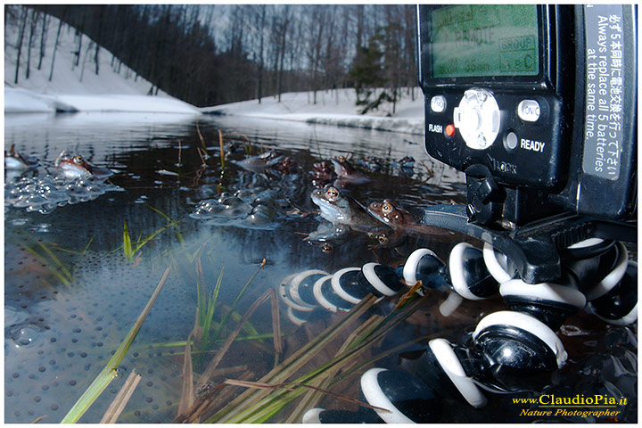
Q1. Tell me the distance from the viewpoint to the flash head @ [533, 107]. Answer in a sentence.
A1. Looking through the camera, the flash head @ [533, 107] is about 23.4 cm away.

